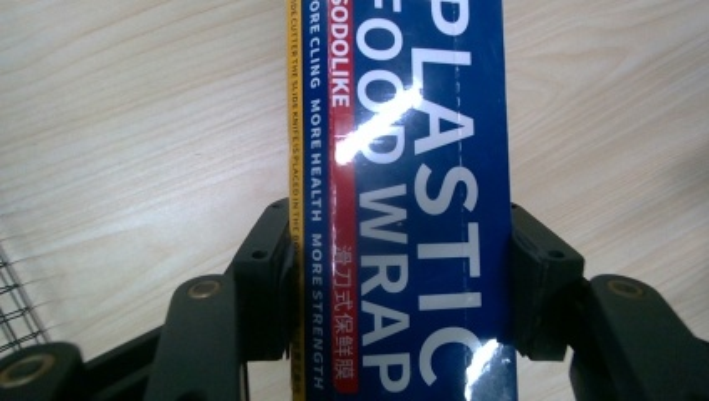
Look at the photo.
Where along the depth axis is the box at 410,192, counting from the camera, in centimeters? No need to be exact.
The depth is 8 centimeters.
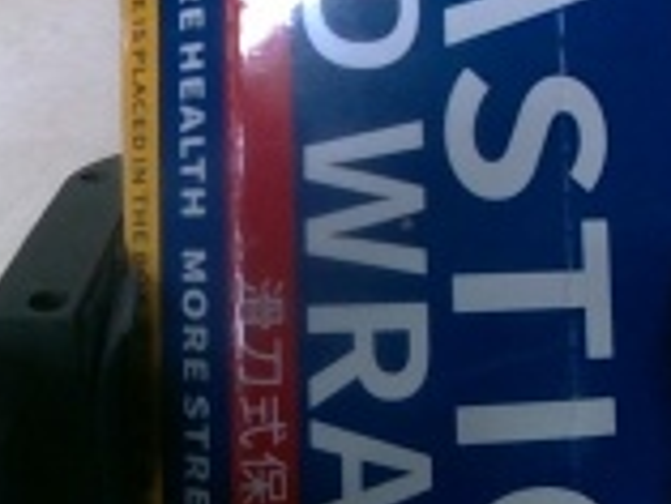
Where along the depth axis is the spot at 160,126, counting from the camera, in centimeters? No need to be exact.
The depth is 8 centimeters.
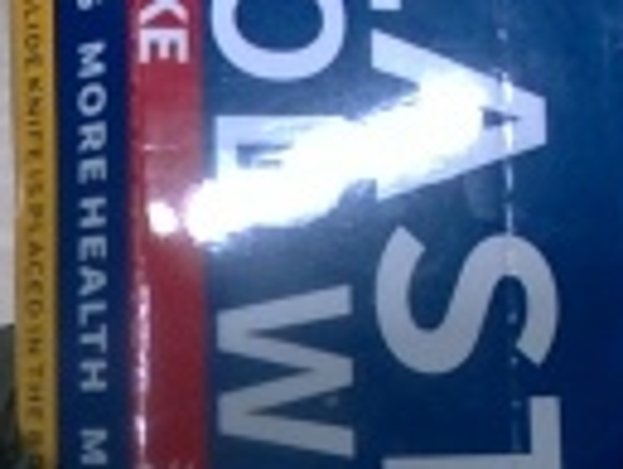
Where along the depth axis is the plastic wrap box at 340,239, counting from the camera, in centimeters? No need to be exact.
The depth is 8 centimeters.
